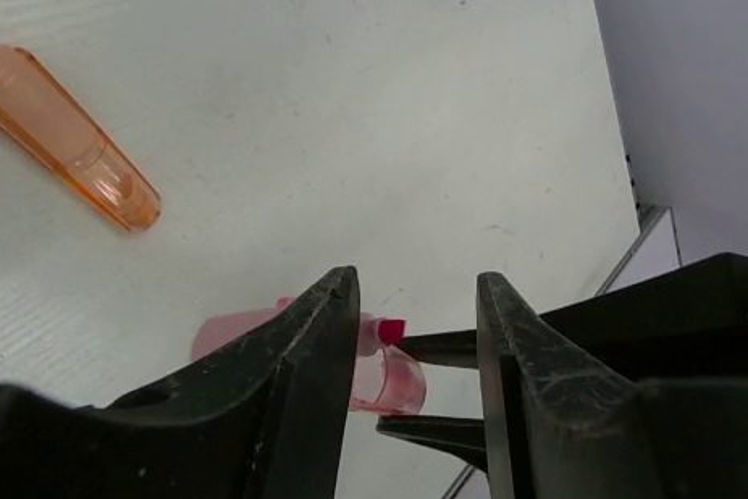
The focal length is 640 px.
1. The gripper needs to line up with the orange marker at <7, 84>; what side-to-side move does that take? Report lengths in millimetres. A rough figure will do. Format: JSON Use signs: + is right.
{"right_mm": -151}
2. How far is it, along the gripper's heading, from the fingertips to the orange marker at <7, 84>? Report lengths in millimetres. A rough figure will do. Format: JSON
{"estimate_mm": 96}
